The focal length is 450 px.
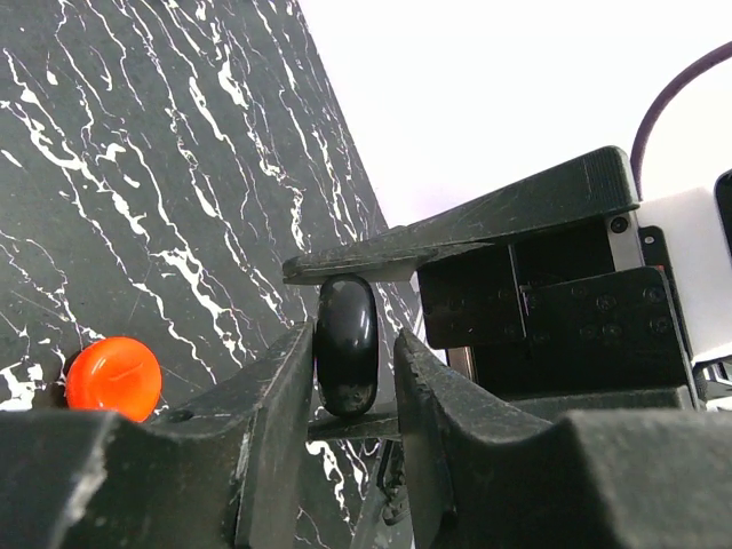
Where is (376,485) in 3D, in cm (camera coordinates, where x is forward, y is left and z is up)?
(49.7, -2.1, -23.2)

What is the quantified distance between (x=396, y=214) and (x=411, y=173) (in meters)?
0.072

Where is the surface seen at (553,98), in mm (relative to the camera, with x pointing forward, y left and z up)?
(584, -256, 235)

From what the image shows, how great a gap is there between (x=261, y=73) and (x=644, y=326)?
0.428 meters

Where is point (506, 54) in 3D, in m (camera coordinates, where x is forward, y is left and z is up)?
(0.575, -0.192, 0.288)

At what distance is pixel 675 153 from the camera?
57.2cm

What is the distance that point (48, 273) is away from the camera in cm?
22.8

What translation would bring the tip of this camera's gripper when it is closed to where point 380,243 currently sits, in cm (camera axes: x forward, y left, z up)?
(1.0, -1.0, 3.1)

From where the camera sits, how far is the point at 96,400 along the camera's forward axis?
219mm

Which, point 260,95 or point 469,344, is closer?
point 469,344

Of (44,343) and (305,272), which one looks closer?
(305,272)

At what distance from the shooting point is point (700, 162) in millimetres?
568

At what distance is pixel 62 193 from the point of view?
0.797 feet

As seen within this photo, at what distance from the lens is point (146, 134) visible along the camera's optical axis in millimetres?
305

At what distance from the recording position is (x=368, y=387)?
139mm

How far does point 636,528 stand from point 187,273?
1.037 ft

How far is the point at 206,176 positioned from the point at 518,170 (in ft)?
1.513

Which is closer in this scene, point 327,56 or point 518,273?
point 518,273

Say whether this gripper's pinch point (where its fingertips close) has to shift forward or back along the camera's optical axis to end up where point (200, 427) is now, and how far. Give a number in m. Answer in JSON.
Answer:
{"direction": "back", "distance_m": 0.083}

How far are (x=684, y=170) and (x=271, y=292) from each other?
55.5 centimetres

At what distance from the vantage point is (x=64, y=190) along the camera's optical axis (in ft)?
0.801

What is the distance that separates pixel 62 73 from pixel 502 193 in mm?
259

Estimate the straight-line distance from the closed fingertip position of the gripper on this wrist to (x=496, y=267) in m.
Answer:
0.073

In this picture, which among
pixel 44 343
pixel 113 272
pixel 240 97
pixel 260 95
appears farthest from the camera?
pixel 260 95

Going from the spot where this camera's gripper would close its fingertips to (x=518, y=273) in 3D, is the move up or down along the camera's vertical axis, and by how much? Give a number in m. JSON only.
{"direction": "up", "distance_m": 0.020}

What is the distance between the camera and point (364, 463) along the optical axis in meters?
0.484

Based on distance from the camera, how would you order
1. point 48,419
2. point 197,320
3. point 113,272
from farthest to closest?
1. point 197,320
2. point 113,272
3. point 48,419
